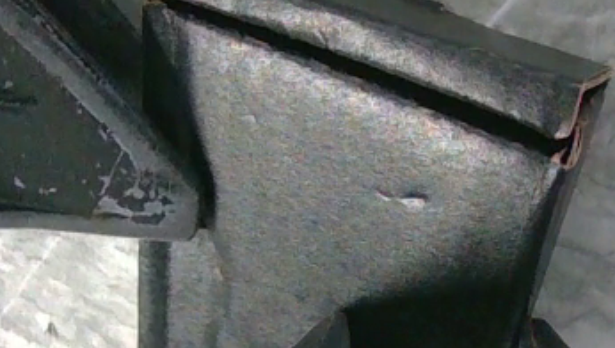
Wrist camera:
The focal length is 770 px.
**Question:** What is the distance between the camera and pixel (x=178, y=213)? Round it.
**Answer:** I'd say 15 centimeters.

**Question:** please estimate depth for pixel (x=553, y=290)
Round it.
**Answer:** The camera is 15 centimeters from pixel (x=553, y=290).

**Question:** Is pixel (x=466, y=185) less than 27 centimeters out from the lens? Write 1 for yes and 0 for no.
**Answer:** 1

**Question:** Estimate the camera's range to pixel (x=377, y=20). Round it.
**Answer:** It's about 12 centimeters away.

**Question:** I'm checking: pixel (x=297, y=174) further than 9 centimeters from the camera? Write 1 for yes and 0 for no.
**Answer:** 1

